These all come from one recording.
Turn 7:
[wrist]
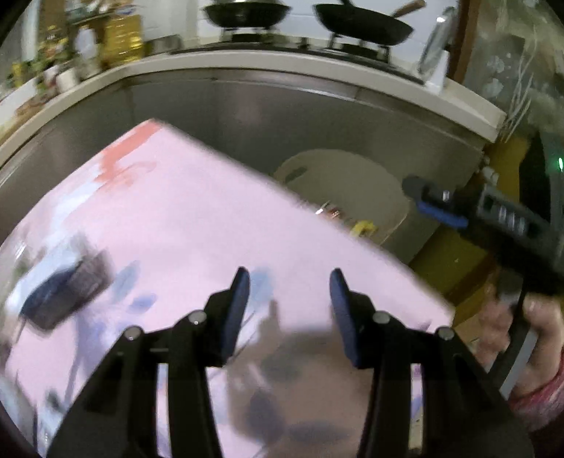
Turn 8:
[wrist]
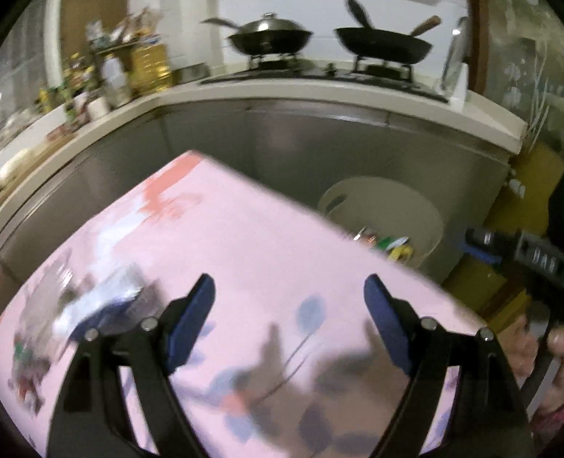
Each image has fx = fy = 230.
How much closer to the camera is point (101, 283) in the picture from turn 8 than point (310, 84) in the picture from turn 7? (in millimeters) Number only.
265

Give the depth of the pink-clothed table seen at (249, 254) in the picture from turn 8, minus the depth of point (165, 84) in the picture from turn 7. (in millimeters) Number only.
-260

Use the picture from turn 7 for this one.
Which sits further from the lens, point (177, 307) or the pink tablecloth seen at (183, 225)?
pink tablecloth seen at (183, 225)

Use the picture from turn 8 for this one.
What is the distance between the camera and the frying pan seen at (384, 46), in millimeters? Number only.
413

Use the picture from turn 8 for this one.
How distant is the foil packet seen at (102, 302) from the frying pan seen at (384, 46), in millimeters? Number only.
764

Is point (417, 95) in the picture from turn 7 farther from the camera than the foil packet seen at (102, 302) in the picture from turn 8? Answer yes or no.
Yes.

